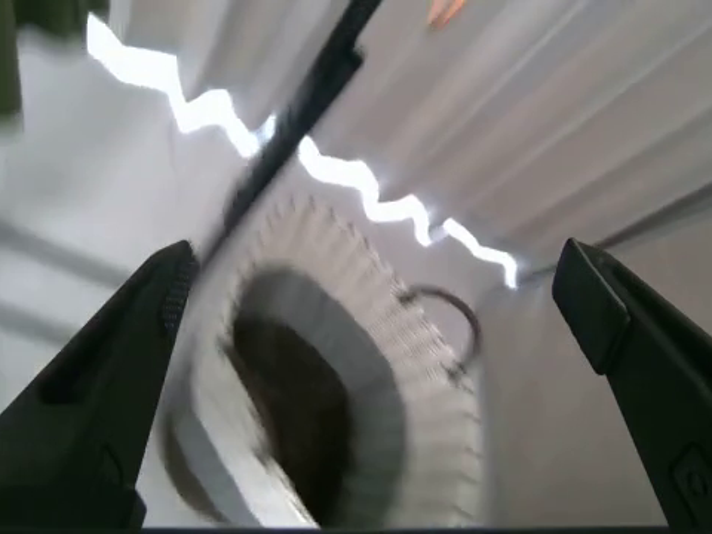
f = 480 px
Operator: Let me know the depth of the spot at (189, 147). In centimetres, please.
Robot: about 117.3 cm
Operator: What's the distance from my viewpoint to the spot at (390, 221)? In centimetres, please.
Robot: about 147.0 cm
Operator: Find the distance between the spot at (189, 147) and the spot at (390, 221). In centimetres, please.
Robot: about 61.5 cm
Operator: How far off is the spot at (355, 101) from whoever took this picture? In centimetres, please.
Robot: about 121.0 cm
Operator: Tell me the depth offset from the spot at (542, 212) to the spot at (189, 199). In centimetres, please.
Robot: about -32.3 cm
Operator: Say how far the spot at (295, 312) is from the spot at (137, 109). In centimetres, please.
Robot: about 67.2 cm
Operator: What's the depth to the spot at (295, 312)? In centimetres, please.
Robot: about 88.9 cm
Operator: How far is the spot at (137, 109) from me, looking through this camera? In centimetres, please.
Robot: about 114.0 cm
